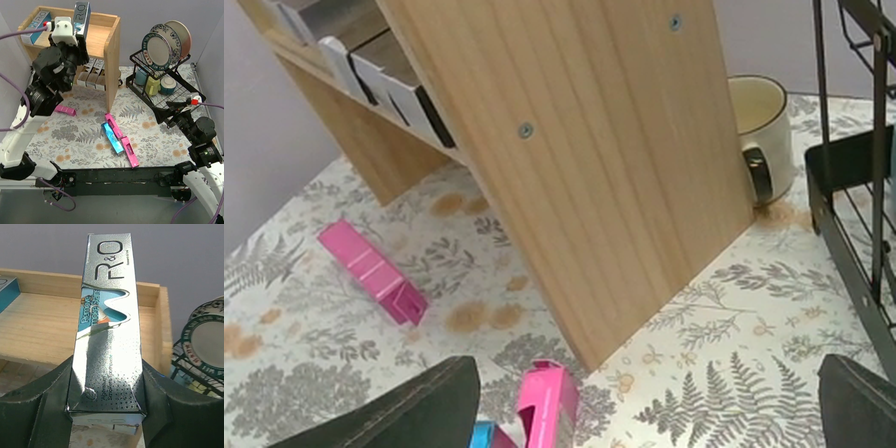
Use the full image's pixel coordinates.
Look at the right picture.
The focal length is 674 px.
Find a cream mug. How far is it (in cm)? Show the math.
Position in the image: (754, 137)
Edge pixels: (755, 76), (778, 199)
Size in the image = √((778 − 755)² + (199 − 76)²) = 125 px
Real size ≈ 10.8 cm
Distance from the camera = focal length × real size ÷ size in the image = 674 × 10.8 ÷ 125 = 58.2 cm
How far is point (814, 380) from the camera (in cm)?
47.2
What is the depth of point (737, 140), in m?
0.53
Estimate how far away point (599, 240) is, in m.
0.47
